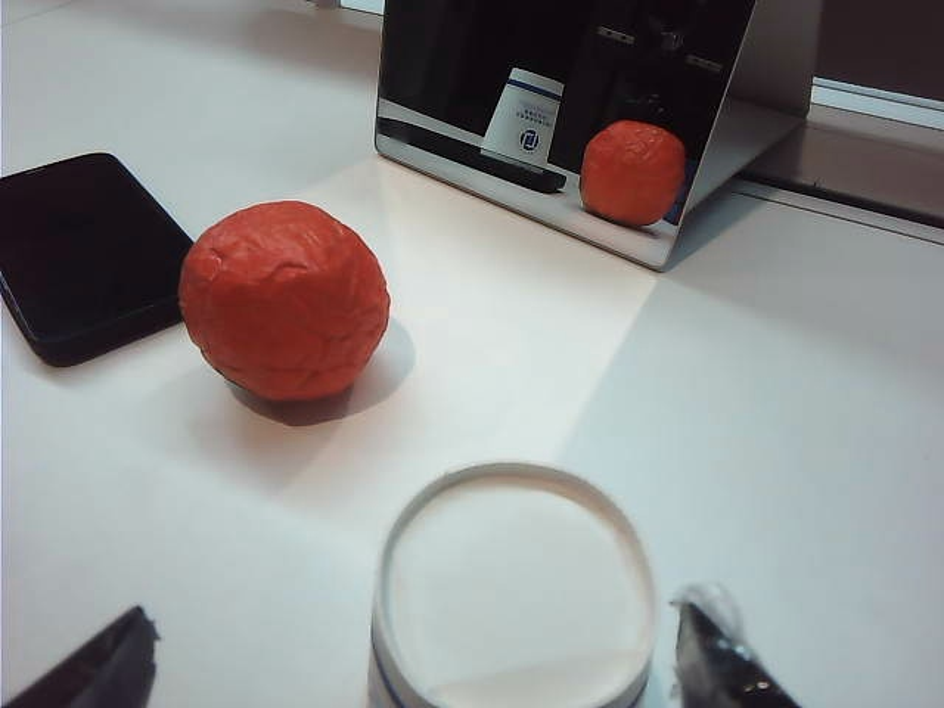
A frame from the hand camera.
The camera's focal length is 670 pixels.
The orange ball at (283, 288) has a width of 7.1 centimeters.
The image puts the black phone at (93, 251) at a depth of 31.7 centimeters.
